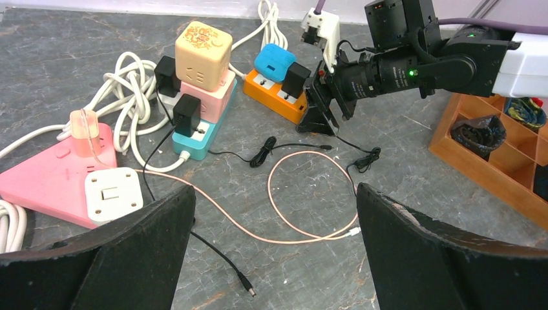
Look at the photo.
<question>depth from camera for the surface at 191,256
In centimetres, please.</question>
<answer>35.2 cm.</answer>
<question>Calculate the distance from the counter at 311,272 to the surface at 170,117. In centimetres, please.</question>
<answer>30.0 cm.</answer>
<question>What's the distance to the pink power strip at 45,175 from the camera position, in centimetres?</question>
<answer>32.1 cm.</answer>
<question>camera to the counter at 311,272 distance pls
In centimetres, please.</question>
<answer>37.6 cm.</answer>
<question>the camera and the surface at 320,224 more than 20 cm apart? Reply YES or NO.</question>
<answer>YES.</answer>
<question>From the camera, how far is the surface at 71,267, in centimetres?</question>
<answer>6.0 cm.</answer>
